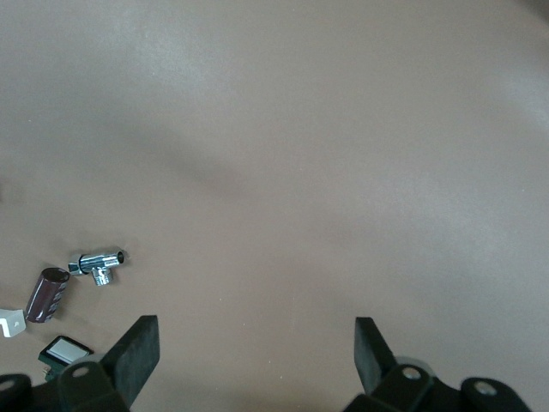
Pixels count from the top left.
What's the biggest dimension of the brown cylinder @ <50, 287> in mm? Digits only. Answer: 68
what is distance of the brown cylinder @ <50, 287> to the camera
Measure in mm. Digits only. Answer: 382
